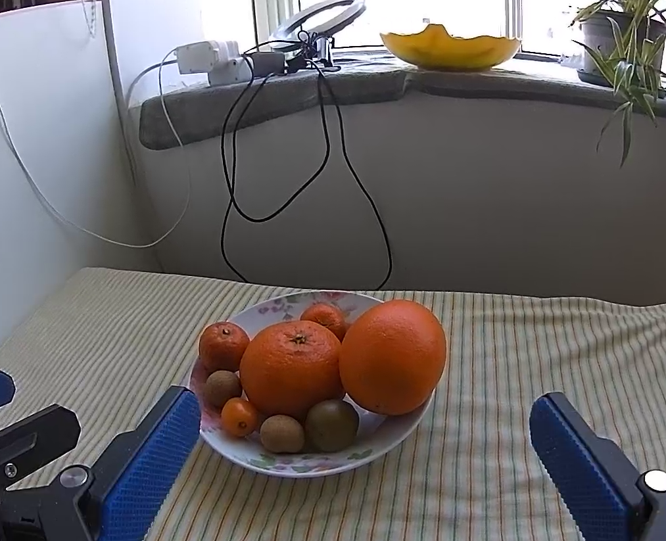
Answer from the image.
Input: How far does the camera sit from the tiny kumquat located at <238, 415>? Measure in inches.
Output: 9.1 in
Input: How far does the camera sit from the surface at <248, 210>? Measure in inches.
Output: 23.2 in
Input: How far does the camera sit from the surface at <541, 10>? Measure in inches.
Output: 35.5 in
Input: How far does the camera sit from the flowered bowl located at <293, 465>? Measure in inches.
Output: 8.4 in
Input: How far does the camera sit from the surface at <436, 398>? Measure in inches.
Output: 10.8 in
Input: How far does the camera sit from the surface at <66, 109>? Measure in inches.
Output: 17.9 in
